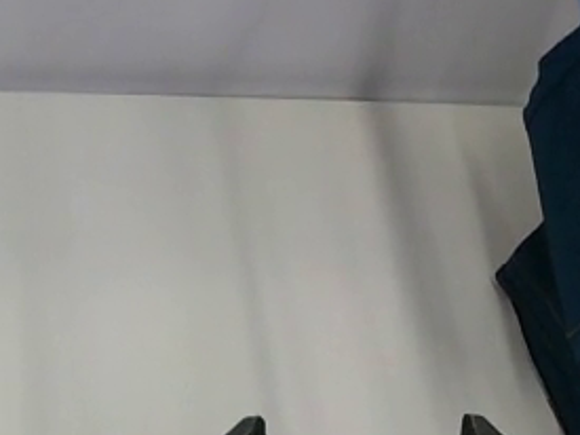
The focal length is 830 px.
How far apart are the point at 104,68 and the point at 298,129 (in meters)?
0.164

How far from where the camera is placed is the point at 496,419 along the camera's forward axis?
0.557 m

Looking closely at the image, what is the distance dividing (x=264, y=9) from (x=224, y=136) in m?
0.104

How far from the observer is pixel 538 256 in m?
0.571

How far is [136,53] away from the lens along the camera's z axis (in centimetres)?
70.1

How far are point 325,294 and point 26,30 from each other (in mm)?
305

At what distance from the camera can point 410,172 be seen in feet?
2.296

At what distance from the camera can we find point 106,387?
0.539 m

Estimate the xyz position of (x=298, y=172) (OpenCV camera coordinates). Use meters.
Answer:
(0.008, -0.035, 0.683)

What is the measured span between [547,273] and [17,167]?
39.8cm

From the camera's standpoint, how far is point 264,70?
28.76 inches

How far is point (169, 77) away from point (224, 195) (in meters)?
0.126

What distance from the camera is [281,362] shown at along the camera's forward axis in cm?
56.7

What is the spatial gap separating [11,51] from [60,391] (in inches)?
11.33

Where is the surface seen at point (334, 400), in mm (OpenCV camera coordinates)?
(30, 124, 552)

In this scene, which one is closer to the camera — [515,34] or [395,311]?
[395,311]

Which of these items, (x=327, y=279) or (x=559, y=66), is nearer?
(x=559, y=66)

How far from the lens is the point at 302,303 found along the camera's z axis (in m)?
0.601

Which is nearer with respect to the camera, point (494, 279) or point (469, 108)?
point (494, 279)

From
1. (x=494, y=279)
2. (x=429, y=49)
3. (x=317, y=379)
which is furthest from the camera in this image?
(x=429, y=49)

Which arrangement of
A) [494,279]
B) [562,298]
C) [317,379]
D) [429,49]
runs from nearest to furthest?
[562,298] < [317,379] < [494,279] < [429,49]

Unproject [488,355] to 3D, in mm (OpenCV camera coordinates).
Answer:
(146, 101, 590)

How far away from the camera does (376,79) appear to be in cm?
75.2
